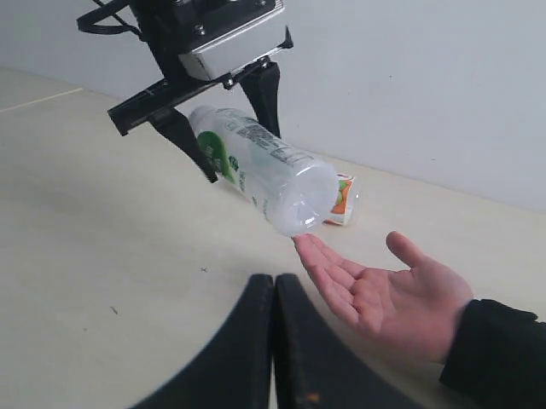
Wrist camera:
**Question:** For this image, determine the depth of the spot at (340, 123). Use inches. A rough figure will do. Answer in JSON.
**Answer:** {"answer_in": 30}

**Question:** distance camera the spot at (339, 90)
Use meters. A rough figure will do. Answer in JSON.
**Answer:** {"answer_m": 0.73}

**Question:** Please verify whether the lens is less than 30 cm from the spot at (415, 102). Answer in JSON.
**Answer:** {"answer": false}

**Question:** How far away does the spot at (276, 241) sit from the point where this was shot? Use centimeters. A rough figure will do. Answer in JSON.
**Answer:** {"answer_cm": 55}

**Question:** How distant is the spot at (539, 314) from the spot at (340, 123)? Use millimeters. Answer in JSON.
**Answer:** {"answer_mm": 422}

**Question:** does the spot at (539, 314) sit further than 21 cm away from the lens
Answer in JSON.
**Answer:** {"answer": true}

